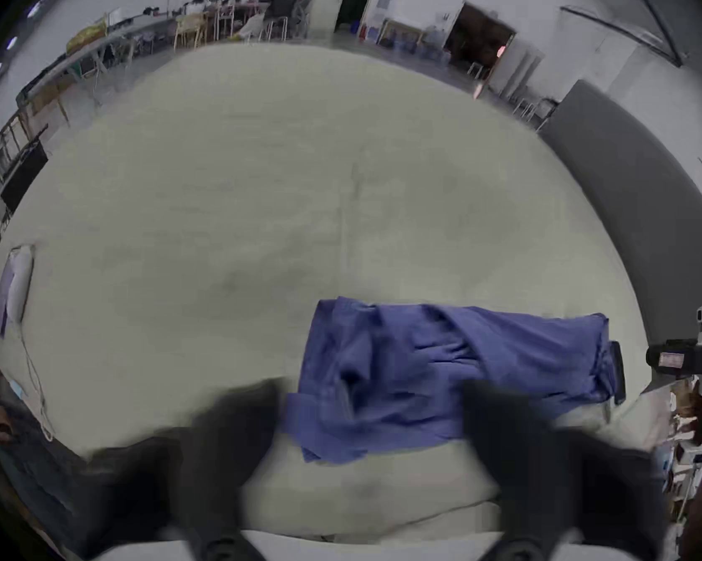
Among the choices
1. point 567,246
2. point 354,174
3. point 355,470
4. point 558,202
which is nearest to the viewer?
point 355,470

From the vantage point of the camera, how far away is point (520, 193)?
0.435 metres

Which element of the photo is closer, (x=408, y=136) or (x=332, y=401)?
(x=332, y=401)

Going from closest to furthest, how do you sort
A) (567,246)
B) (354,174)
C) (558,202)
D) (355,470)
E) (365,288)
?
(355,470)
(365,288)
(354,174)
(567,246)
(558,202)

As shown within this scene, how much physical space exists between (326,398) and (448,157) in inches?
18.39

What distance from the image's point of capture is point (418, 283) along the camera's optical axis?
0.257 metres

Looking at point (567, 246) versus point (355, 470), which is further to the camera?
point (567, 246)

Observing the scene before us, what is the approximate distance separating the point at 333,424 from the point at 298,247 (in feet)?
0.574

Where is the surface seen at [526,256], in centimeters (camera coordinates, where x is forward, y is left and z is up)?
(33.1, -29.9, 3.9)

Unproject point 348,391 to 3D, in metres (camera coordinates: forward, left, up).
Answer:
(0.186, 0.003, -0.093)

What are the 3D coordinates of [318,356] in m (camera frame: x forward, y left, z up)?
(0.201, 0.029, -0.066)

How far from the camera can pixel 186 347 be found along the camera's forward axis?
17.9cm

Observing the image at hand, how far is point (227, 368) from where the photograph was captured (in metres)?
0.180

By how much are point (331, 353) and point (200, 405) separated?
0.417 ft

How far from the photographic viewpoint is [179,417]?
14.9 centimetres

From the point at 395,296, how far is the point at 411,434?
13.7 centimetres

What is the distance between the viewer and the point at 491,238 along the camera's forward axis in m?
0.326

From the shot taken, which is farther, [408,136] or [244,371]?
[408,136]

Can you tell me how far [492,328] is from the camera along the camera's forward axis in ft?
0.811

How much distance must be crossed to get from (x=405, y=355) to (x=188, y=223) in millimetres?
274

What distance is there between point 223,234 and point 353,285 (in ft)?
0.501

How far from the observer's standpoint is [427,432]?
18.1 centimetres

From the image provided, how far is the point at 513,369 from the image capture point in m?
0.224
